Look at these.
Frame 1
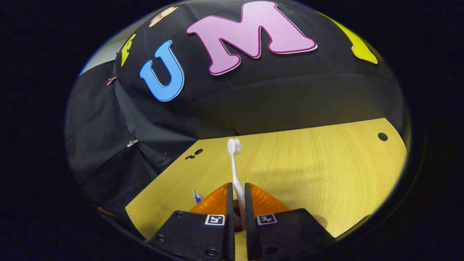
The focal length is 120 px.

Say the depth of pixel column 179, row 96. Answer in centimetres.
48.3 cm
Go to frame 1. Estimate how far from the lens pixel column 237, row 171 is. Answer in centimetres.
36.6 cm
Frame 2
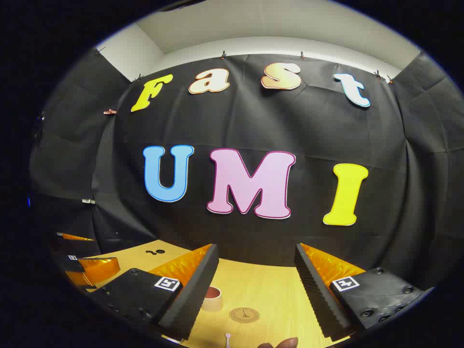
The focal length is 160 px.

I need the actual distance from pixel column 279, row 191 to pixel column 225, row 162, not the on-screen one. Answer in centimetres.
26.9 cm
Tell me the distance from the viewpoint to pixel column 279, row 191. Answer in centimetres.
61.6 cm
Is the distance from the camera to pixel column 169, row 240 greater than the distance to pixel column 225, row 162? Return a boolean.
True
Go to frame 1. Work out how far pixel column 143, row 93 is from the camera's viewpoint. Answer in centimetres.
51.7 cm
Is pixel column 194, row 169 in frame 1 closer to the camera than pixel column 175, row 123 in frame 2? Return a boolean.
True
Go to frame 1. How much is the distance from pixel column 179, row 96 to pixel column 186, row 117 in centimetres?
13.2 cm
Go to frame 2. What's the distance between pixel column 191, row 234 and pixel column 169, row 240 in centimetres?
19.3 cm
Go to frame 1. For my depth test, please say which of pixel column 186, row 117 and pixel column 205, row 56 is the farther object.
Pixel column 186, row 117
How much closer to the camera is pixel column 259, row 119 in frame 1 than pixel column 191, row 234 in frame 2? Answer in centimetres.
27.4 cm
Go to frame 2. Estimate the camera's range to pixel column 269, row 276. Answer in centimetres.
51.5 cm
